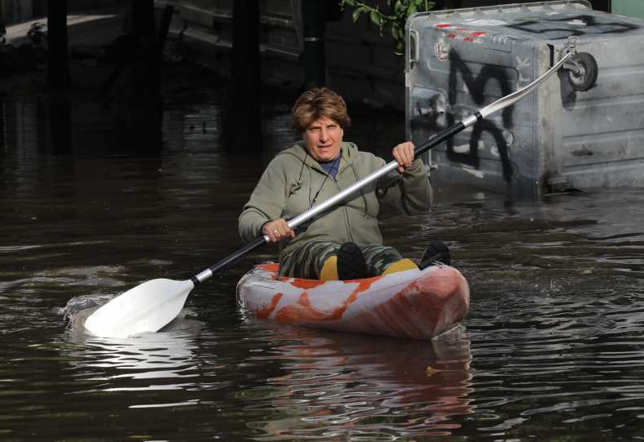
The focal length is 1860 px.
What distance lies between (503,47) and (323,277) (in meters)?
4.13

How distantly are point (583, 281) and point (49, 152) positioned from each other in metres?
7.80

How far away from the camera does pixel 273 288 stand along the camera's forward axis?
361 inches

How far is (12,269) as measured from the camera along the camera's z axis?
10.7 metres

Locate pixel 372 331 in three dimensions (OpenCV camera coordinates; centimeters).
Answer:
(24, 52, 871)

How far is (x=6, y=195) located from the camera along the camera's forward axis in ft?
45.4

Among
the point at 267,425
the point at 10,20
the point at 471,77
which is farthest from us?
the point at 10,20

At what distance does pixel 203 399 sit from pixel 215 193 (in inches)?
251

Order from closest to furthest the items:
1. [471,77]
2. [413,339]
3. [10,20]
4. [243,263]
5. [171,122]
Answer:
[413,339] < [243,263] < [471,77] < [171,122] < [10,20]

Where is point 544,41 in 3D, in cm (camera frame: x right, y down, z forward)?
(150, -121, 1254)

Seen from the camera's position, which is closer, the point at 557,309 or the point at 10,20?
the point at 557,309

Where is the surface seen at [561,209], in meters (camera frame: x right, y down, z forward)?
(1.60, -0.08, 12.44)

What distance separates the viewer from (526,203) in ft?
42.0

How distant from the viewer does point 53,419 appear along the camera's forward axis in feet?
23.2

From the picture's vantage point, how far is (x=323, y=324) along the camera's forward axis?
29.2 feet

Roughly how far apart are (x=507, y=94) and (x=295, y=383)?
17.8 ft

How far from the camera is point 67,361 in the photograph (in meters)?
8.26

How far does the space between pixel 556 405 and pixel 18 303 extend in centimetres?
358

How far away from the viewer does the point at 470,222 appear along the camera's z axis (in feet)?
39.7

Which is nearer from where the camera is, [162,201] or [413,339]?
[413,339]

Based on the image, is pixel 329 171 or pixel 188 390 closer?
pixel 188 390

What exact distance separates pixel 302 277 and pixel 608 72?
14.2 feet

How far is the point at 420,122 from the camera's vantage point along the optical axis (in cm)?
1377
